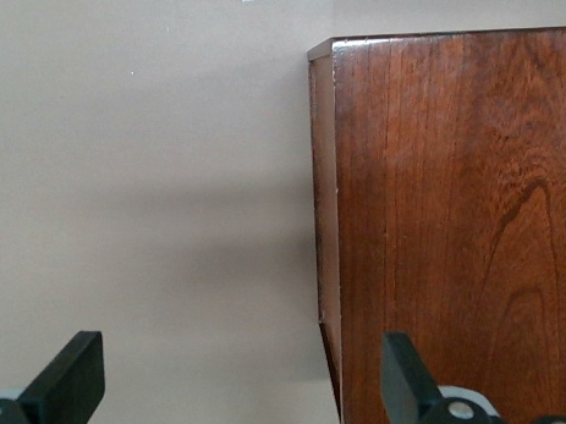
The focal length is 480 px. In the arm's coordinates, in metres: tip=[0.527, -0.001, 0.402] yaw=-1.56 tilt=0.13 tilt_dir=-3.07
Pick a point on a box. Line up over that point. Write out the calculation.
Box: pixel (490, 226)
Where the gripper would land: (260, 148)
Error right in the picture ≈ 0.181 m
Error up in the picture ≈ -0.030 m
Picture right, in the arm's axes = (cos(yaw), sin(yaw)) = (cos(-1.56), sin(-1.56)) = (0.011, -1.000)
Picture up, in the arm's axes = (-sin(yaw), cos(yaw)) = (1.000, 0.011)
Move = error right × picture right + error up × picture up = 0.181 × (0.011, -1.000) + (-0.030) × (1.000, 0.011) = (-0.028, -0.181) m
Goal = tip + move = (0.527, -0.001) + (-0.028, -0.181) = (0.499, -0.182) m
Length of the move = √((-0.028)² + (-0.181)²) = 0.183 m
Lined up before moving (within 0.02 m)? 0.183 ≥ 0.02, so no
